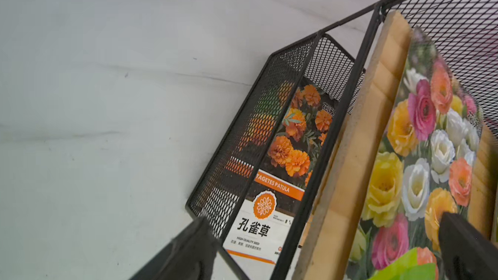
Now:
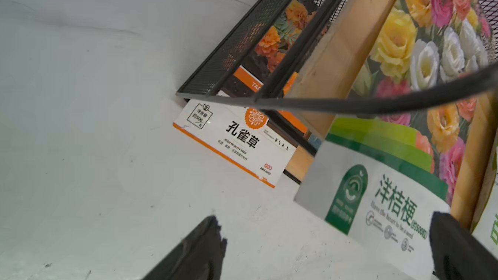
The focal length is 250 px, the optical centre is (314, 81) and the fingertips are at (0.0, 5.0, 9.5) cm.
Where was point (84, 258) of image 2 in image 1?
out of view
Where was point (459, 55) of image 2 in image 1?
[448, 147]
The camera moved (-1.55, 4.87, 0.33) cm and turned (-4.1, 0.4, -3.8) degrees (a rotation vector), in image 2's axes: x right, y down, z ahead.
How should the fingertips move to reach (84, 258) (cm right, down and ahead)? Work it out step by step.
Same point in image 1: out of view, so can't triangulate
Depth ~ 17.8 cm
Right of the camera ~ -16.5 cm
Down from the camera ~ 11.8 cm
Offset = (right, down, depth) - fingertips = (-16.5, 11.8, 17.8) - (0.0, 5.0, 9.5) = (-16.5, 6.8, 8.3) cm
Would the fingertips close on that exact spot? no
